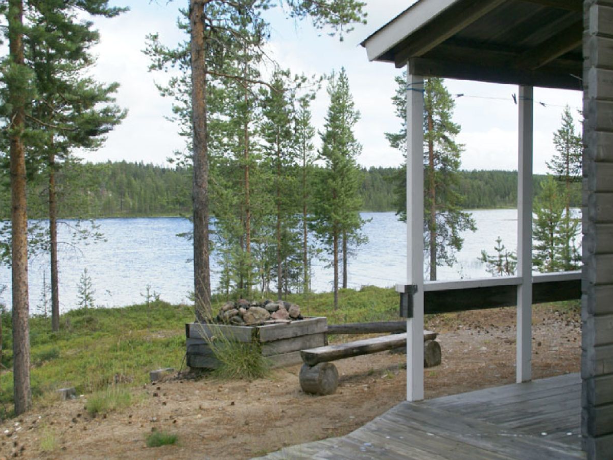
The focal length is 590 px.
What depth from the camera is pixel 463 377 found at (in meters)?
6.40

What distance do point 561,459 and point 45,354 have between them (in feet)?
34.7

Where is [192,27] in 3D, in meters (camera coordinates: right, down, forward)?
(-2.09, -3.70, 10.80)

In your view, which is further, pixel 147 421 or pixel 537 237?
pixel 537 237

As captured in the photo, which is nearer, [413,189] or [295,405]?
[413,189]

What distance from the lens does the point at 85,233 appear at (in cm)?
2133

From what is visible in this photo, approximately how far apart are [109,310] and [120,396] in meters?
20.8

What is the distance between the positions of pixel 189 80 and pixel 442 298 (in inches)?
685

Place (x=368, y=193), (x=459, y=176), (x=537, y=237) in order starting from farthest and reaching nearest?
(x=368, y=193), (x=459, y=176), (x=537, y=237)

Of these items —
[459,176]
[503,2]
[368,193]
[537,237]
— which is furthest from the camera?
[368,193]

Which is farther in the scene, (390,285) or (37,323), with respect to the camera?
(390,285)

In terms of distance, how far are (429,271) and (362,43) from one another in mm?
23223

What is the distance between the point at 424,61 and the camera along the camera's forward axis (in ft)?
15.7

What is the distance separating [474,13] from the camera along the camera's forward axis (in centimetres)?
430

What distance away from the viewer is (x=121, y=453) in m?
4.65

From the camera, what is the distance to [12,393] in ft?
35.5

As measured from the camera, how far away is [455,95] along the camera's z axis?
481 cm

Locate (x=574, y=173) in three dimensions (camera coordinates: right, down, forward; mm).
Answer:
(9506, -2018, 21151)

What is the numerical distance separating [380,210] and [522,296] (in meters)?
39.4

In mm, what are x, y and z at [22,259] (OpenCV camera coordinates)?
(-4742, 491, 9833)

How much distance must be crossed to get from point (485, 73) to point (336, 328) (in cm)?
478

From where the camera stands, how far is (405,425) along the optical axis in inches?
165

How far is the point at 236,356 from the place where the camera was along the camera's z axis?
7.59m
